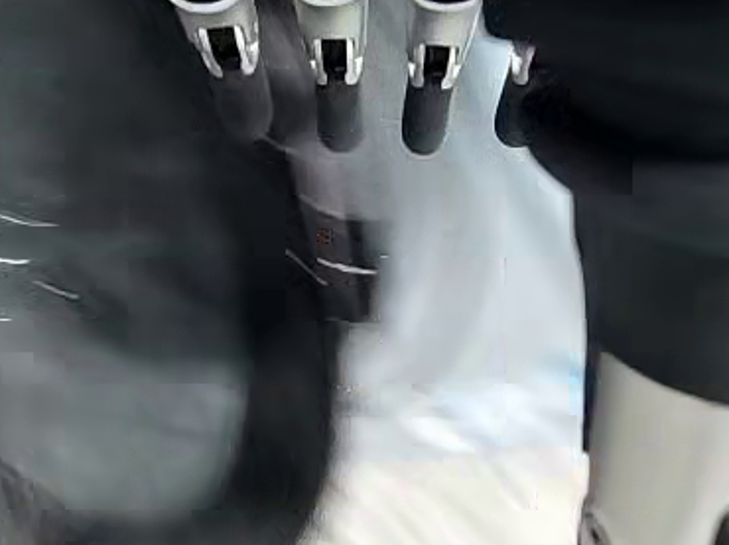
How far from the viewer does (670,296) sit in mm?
67

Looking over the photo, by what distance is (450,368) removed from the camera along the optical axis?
413 mm

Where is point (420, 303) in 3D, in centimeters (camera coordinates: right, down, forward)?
(3.6, 2.0, 38.7)

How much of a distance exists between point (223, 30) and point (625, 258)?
0.119 m

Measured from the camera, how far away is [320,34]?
0.516 ft

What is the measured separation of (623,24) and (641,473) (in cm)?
5.6

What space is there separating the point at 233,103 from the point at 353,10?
0.052 meters

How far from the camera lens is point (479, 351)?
1.304ft

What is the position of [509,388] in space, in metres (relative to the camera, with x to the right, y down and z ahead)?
(0.098, 0.078, 0.410)

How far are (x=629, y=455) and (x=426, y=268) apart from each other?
290 mm

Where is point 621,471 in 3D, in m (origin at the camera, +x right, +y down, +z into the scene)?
(0.035, 0.027, 0.082)

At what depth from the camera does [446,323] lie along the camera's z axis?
0.392 metres

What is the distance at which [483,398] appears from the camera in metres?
0.422

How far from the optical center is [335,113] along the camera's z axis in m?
0.182

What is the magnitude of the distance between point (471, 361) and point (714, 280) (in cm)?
34.6

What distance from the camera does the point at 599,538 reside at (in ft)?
0.299

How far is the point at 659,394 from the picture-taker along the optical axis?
7.4 cm

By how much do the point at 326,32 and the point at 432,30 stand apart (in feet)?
0.090
